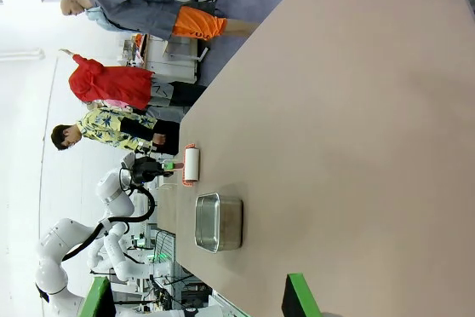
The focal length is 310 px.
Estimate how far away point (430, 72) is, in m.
0.22
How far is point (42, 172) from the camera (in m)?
4.43
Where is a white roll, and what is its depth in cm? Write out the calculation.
Position in the image: (191, 153)
Edge pixels: (191, 180), (192, 148)
Size in pixels = √((192 - 191)² + (180 - 148)²) = 32 px
Physical size ≈ 10.0 cm
Depth = focal length × physical size / size in pixels = 310 × 10.0 / 32 = 96.9 cm
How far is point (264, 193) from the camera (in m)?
0.55
